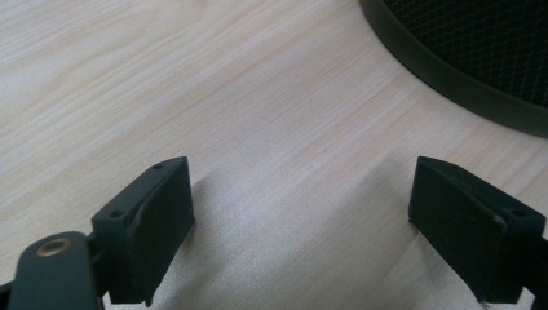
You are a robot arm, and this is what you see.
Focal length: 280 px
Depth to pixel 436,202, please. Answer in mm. 79 mm
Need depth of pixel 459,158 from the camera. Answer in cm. 11.4 cm
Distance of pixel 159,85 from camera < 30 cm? yes
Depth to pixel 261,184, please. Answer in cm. 11.0 cm
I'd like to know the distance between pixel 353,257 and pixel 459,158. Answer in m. 0.061 m
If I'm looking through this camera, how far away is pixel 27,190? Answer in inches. 4.3 in
